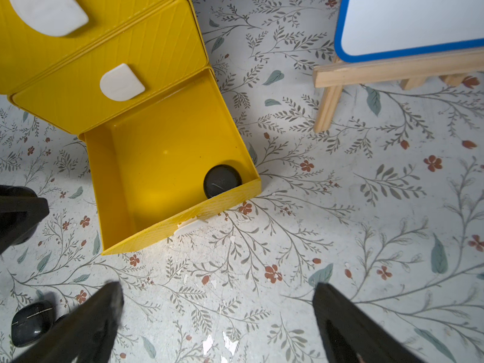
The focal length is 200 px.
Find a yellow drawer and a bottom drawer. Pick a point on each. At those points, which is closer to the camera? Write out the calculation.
Yellow drawer: at (159, 46), depth ≈ 19.6 cm
Bottom drawer: at (155, 150), depth ≈ 31.2 cm
Depths: 19.6 < 31.2
Answer: yellow drawer
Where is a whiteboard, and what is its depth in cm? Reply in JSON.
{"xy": [383, 29], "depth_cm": 16.9}
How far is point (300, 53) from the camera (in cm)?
30.3
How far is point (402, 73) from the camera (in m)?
0.176
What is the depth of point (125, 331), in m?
0.256
